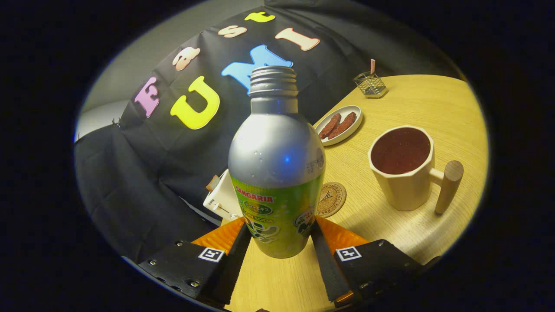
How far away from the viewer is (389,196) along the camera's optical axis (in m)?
0.122

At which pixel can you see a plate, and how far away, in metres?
[350,129], 0.346 metres

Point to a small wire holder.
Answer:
(370, 84)

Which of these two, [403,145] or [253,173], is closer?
[253,173]

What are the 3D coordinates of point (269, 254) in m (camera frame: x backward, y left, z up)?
(-0.125, 0.015, -0.117)

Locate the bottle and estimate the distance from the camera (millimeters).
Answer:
[276, 173], 72 millimeters

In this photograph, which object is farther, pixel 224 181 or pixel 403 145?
pixel 224 181

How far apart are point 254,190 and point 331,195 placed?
0.213m

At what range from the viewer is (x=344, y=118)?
45.4cm

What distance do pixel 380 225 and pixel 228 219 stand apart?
443 millimetres

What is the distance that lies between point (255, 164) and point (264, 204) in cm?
2.9

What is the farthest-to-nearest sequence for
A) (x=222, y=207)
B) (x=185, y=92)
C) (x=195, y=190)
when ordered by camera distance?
(x=195, y=190) → (x=185, y=92) → (x=222, y=207)

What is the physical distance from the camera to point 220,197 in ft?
1.268

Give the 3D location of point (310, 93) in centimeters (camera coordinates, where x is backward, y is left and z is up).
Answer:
(-66.1, -14.9, 41.0)

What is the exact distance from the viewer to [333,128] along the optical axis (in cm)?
43.9

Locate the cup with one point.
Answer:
[405,167]

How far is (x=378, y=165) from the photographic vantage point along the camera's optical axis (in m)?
0.129

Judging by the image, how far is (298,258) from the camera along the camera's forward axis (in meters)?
0.187

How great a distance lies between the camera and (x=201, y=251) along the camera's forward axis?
0.062m

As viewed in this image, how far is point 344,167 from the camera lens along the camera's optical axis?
294 millimetres

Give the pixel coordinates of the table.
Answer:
(425,104)

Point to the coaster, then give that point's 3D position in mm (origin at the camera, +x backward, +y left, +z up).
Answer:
[331, 199], at (-244, -91, -81)

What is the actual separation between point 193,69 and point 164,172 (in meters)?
0.741
